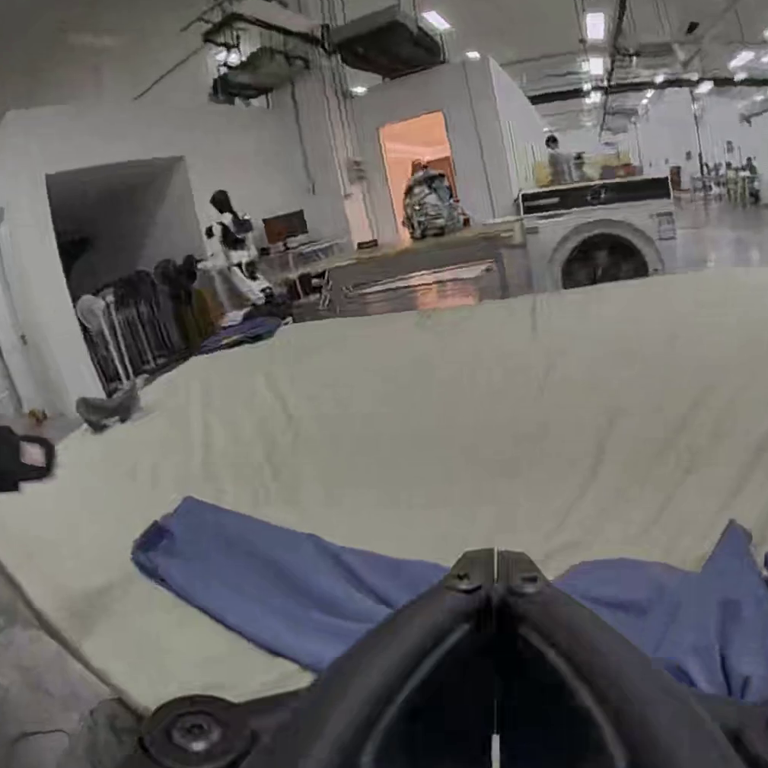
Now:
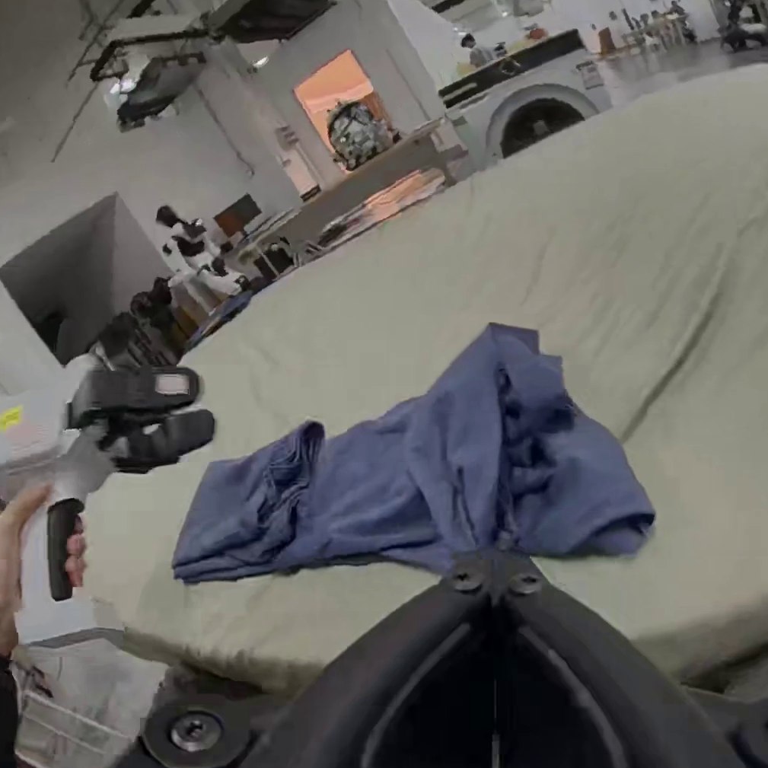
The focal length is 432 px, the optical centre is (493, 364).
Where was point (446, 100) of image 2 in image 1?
[526, 206]
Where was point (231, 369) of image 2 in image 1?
[242, 405]
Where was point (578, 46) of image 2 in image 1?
[665, 195]
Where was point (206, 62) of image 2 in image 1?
[310, 70]
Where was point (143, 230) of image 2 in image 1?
[194, 203]
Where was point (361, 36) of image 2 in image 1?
[457, 102]
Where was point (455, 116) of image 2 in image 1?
[530, 224]
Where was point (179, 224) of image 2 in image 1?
[229, 213]
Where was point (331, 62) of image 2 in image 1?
[421, 116]
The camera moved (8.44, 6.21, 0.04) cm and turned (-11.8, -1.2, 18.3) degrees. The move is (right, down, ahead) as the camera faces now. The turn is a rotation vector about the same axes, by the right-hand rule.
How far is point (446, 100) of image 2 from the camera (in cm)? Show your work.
In image 1: (526, 206)
Lens distortion: too large to triangulate
Depth by eye ≈ 142.9 cm
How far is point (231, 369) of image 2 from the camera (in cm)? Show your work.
In image 1: (242, 405)
Lens distortion: too large to triangulate
Depth by eye ≈ 77.7 cm
